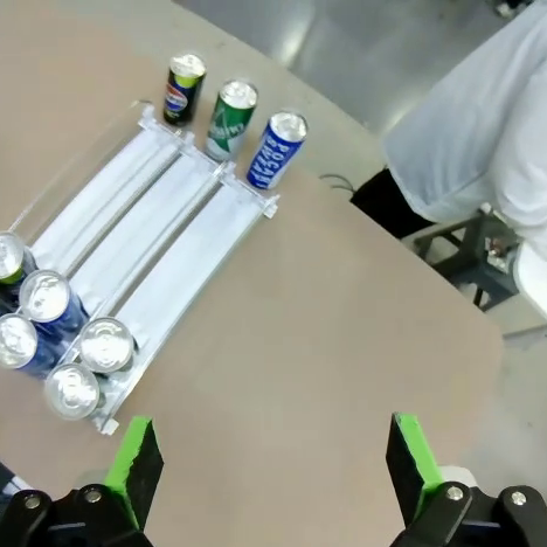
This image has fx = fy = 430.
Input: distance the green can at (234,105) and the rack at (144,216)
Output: 18.9 centimetres.
